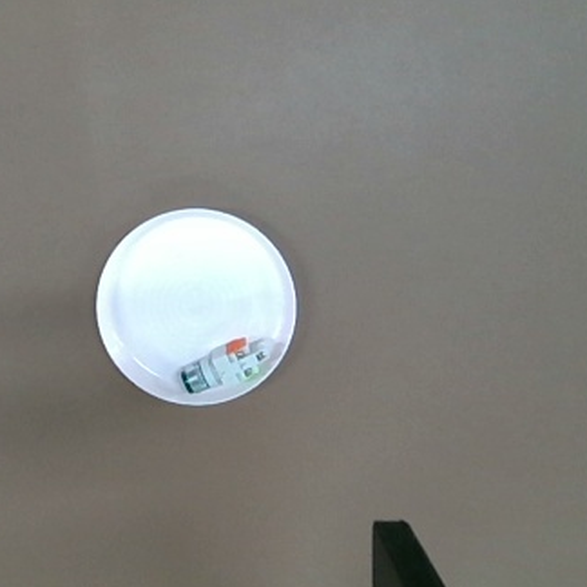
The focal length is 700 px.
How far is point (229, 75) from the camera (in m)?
0.633
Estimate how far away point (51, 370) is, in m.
0.681
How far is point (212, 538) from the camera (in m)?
0.702
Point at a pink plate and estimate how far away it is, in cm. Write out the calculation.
Location: (171, 288)
Edges: (96, 307), (296, 307)
Size in pixels = 296 - 96 = 200 px
Physical size ≈ 18.6 cm
Depth = focal length * physical size / size in pixels = 700 * 18.6 / 200 = 65.1 cm
